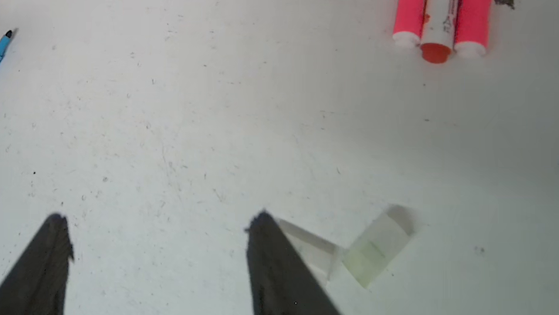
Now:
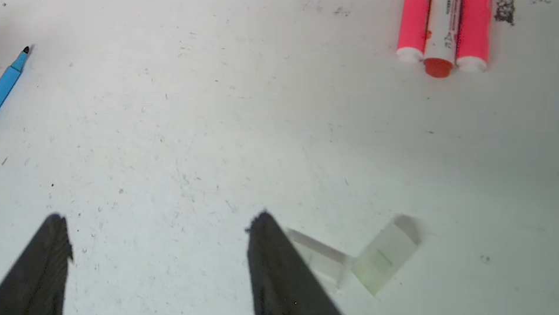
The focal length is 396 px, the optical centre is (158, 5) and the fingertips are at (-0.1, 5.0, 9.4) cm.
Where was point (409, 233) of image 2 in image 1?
[402, 224]
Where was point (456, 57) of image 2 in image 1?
[454, 42]
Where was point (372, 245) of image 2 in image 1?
[364, 236]
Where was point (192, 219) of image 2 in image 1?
[178, 208]
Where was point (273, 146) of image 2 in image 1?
[263, 134]
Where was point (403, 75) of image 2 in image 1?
[399, 60]
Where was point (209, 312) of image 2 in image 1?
[195, 304]
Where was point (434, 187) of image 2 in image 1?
[428, 176]
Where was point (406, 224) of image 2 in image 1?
[399, 215]
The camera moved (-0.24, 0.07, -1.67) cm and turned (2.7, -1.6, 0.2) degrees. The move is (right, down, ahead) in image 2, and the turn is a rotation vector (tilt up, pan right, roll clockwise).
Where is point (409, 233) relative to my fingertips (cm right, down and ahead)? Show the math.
In image 1: (402, 224)
Lens distortion: small
With the camera's turn undone = (402, 224) rotated by (-2.7, 1.6, -0.2) degrees = (426, 252)
Disparity in y = 252 - 233 = 19 px
Pixels from centre = 252 - 5 = 247 px
Depth = (focal length * move down - pixels from centre * move ahead) / disparity = (396 * 0.07 - 247 * (-1.67)) / 19 = (27.72 - (-412.49)) / 19 = 440.21 / 19 = 23.2 cm
Right of the camera ~ 14.7 cm
Down from the camera ~ 12.5 cm
From the fingertips = (right, down, depth) - fingertips = (14.7, 12.5, 23.2) - (-0.1, 5.0, 9.4) = (14.8, 7.5, 13.8) cm
Is that point where the fingertips would close? no
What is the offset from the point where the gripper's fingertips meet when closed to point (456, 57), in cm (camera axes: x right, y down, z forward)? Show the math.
In image 1: (454, 42)
Lens distortion: small
With the camera's turn undone = (454, 42) rotated by (-2.7, 1.6, -0.2) degrees = (473, 61)
Disparity in x = 473 - 456 = 17 px
Pixels from centre = 473 - 158 = 315 px
Depth = (focal length * move right - pixels from centre * move ahead) / disparity = (396 * (-0.24) - 315 * (-1.67)) / 17 = (-95.04 - (-526.05)) / 17 = 431.01 / 17 = 25.4 cm
Right of the camera ~ 19.1 cm
Down from the camera ~ 3.1 cm
From the fingertips = (right, down, depth) - fingertips = (19.1, 3.1, 25.4) - (-0.1, 5.0, 9.4) = (19.2, -1.9, 16.0) cm
Is that point where the fingertips would close? no
